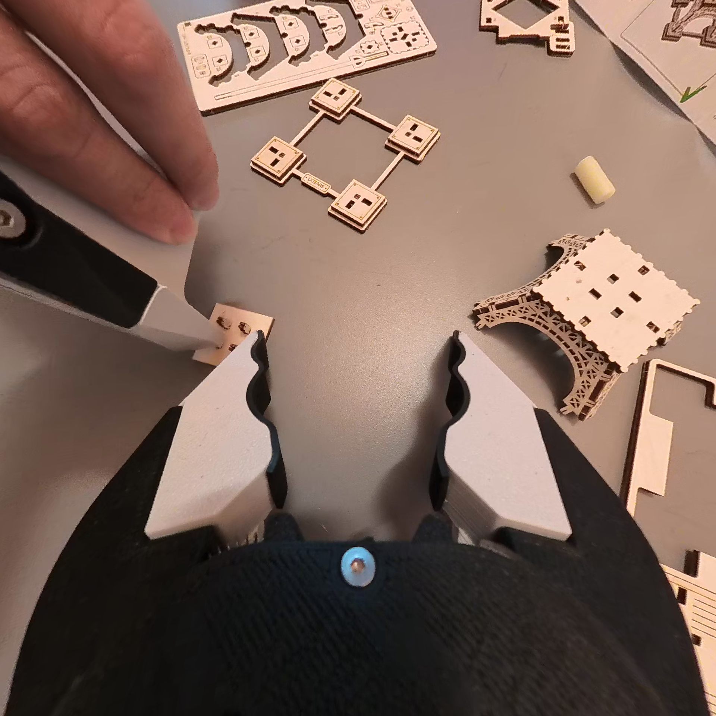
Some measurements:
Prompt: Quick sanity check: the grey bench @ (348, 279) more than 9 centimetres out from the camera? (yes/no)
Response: yes

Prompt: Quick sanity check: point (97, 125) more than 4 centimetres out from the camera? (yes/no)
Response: yes

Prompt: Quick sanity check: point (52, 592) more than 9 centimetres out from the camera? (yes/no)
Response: no

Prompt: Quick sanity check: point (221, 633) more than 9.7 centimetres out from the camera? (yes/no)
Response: no

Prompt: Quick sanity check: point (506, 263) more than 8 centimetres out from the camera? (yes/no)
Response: yes

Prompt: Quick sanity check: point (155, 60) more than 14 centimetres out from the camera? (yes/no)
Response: no

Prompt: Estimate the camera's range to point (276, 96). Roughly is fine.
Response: The distance between the camera and point (276, 96) comes out to 20 centimetres.

